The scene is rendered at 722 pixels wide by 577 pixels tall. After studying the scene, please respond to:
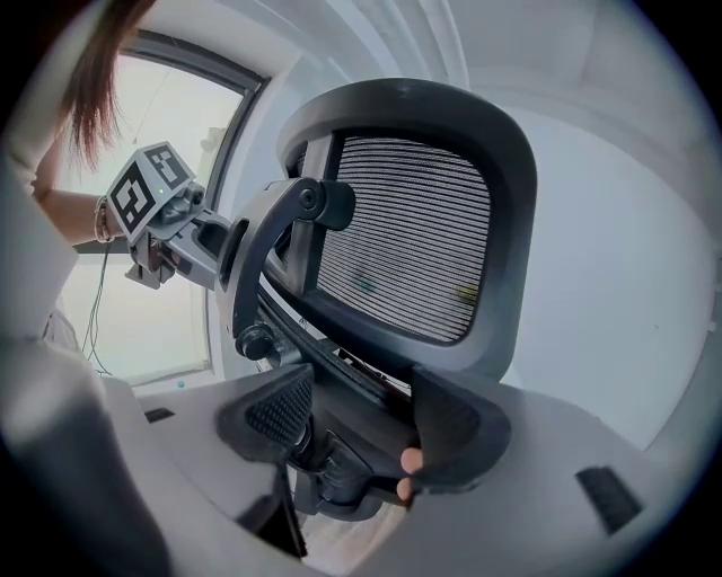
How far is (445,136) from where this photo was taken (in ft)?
0.245

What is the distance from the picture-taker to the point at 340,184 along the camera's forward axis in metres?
0.103

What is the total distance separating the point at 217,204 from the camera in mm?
555

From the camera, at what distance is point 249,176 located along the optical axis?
1.461 feet

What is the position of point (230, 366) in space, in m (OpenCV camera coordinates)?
(-0.589, 0.362, 0.613)

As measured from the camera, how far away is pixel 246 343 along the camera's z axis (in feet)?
0.318

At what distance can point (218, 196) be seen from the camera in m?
0.547

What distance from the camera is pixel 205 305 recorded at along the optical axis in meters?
0.666

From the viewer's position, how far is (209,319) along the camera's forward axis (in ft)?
2.185

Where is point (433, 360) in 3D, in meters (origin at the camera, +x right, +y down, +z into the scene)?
(0.040, 0.041, 0.086)

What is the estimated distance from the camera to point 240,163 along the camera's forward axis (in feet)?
1.431

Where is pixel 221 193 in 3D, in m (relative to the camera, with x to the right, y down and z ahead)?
(-0.588, -0.392, 0.542)
